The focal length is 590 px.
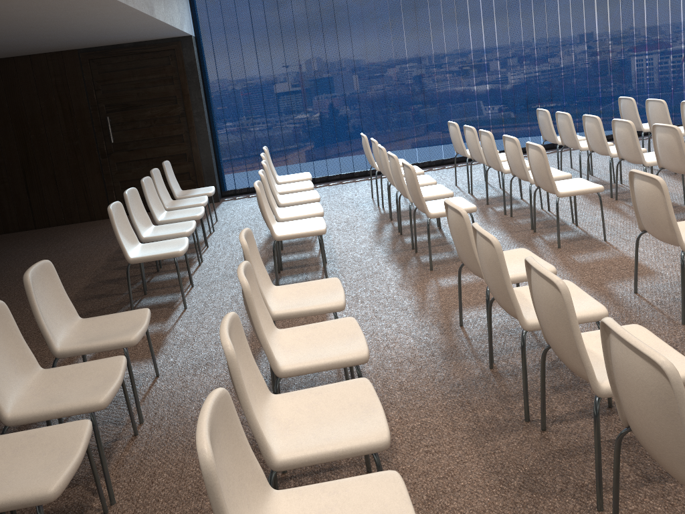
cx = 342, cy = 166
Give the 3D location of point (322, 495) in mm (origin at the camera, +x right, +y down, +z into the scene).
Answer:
(-61, 1018, 1815)

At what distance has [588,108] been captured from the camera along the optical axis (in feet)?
31.0

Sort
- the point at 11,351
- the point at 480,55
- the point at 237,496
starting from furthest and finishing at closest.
1. the point at 480,55
2. the point at 11,351
3. the point at 237,496

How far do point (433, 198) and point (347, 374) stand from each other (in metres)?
2.50

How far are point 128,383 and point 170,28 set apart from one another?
459 centimetres

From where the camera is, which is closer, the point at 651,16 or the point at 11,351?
the point at 11,351

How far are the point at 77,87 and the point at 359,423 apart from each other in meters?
7.48

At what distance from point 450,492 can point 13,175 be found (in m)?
7.96

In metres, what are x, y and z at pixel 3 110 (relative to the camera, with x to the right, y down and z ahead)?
(-4.75, -0.78, 8.21)

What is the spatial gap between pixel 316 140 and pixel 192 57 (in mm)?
2198

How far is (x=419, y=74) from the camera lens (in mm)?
9054

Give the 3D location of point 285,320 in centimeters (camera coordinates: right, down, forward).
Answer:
(-42, 112, 427)

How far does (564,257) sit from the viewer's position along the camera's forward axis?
4.81 meters

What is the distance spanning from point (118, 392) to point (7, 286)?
3161mm

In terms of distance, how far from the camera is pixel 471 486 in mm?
2418

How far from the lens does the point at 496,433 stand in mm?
2729

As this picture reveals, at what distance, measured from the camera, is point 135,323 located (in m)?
3.39

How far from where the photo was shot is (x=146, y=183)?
6.03m

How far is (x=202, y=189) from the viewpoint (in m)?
7.36

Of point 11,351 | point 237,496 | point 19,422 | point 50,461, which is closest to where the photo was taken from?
point 237,496

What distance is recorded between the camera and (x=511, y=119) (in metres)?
9.32

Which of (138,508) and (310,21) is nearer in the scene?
(138,508)
